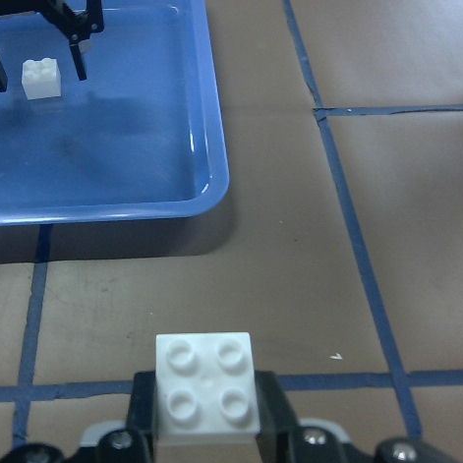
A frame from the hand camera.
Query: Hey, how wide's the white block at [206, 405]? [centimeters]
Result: My estimate is 3.1 cm.
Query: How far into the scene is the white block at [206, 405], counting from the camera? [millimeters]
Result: The camera is 144 mm from the white block at [206, 405].
